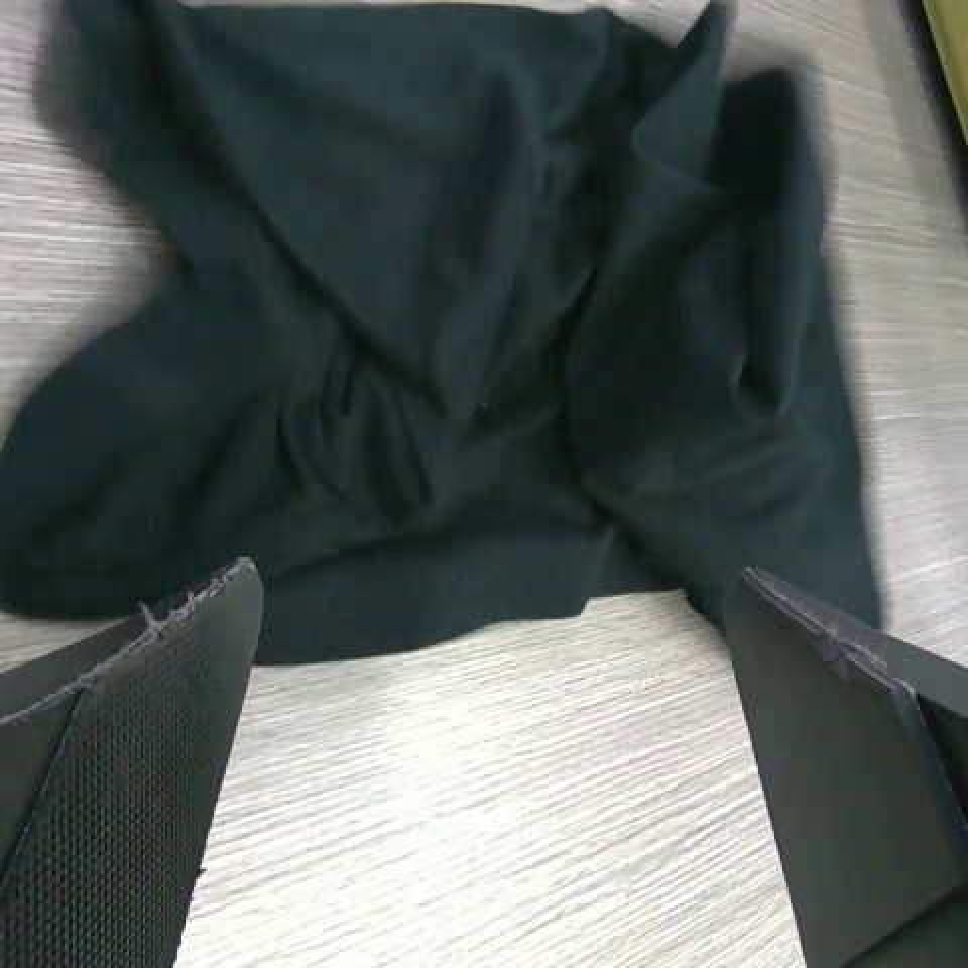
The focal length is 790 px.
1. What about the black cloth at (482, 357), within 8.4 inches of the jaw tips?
yes
